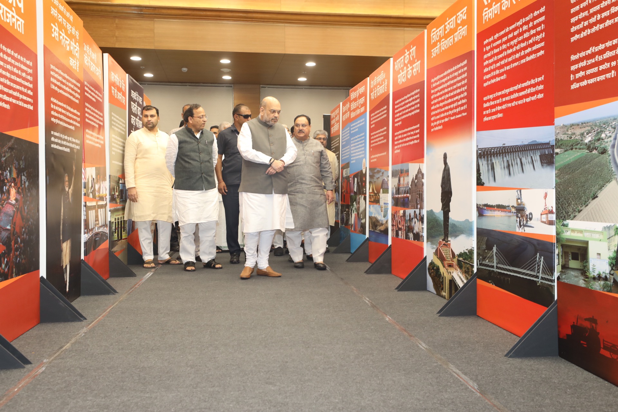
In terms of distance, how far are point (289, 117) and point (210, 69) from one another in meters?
2.10

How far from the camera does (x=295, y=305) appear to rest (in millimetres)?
3002

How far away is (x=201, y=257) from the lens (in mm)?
4730

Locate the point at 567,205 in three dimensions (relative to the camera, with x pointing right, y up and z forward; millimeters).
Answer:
(1087, 2, 1939)

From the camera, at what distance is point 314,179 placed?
4.59m

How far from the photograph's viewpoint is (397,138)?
13.2 feet

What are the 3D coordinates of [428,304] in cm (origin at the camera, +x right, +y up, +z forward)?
(77, -64, 298)

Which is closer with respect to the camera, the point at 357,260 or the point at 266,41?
the point at 357,260

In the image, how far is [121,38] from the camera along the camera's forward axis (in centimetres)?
770

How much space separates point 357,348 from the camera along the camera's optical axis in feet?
7.01

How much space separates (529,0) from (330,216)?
4.49m

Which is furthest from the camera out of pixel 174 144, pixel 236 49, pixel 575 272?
pixel 236 49

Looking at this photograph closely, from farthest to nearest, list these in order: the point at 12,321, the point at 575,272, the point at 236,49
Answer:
1. the point at 236,49
2. the point at 12,321
3. the point at 575,272

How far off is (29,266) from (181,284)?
148 centimetres

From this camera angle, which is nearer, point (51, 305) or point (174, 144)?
point (51, 305)

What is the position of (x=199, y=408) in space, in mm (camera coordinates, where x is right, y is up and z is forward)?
(-361, -670, 1521)

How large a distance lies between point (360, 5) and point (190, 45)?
120 inches

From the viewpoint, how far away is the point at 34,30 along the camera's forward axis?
97.3 inches

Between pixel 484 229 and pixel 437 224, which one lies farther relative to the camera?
pixel 437 224

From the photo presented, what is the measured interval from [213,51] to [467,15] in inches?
233

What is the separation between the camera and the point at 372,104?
4770mm

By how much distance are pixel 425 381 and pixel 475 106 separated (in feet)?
5.43

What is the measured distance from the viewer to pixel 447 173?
3.07 m
